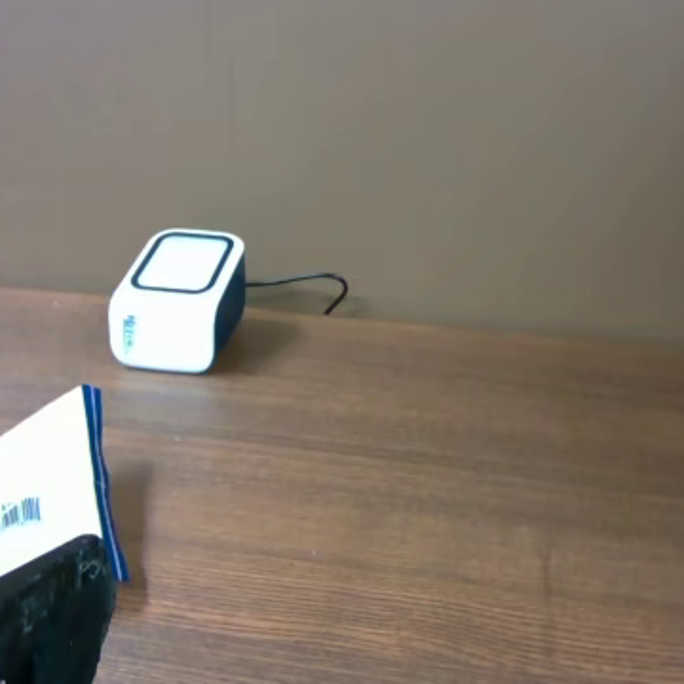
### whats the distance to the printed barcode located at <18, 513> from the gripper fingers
31.8 centimeters

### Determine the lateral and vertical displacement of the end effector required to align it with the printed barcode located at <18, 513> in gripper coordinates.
21.1 centimeters to the left / 14.9 centimeters down

